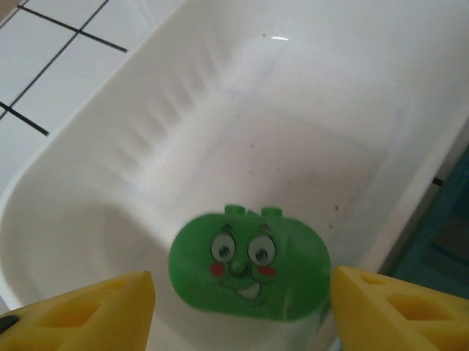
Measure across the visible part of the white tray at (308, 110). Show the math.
True span ≈ 19.0 cm
Edges: (20, 175), (434, 175)
Span in pixels = 434 - 20 = 414 px
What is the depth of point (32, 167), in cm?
15.0
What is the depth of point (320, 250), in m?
0.11
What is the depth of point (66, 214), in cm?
17.0
